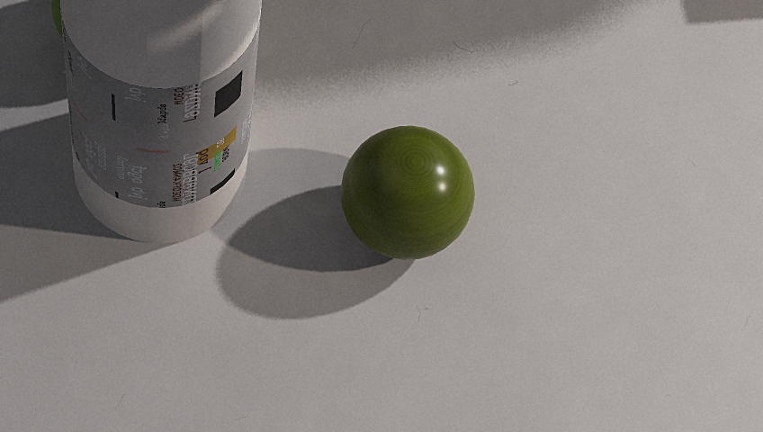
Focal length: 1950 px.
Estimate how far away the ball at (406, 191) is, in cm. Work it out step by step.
True span ≈ 6.6 cm
Opposite edges: (360, 145), (455, 240)
Span in the image = √((455 − 360)² + (240 − 145)²) = 134 px
Depth = focal length × true span ÷ span in the image = 1950 × 6.6 ÷ 134 = 96.0 cm
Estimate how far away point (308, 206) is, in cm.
99.7
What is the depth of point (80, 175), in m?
0.962
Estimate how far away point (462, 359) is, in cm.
96.8
